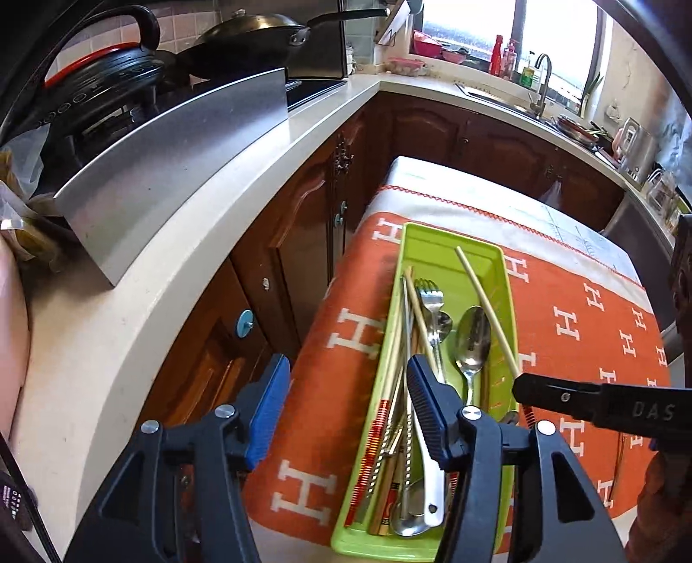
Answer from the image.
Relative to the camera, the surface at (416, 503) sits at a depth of 14.0 centimetres.
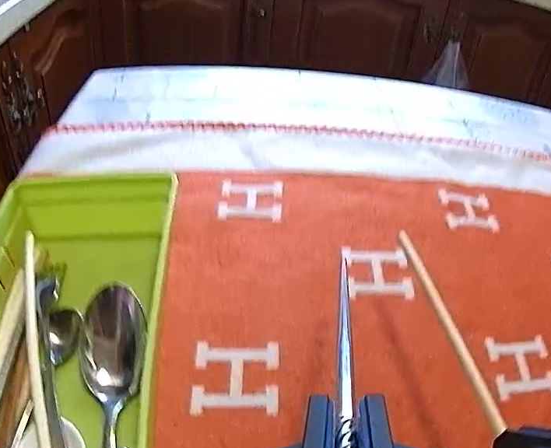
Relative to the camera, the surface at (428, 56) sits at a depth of 98.2 centimetres.
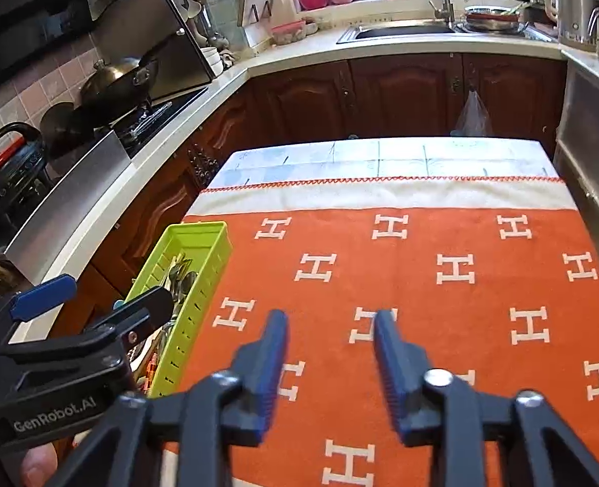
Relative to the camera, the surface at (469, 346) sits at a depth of 26.9 centimetres.
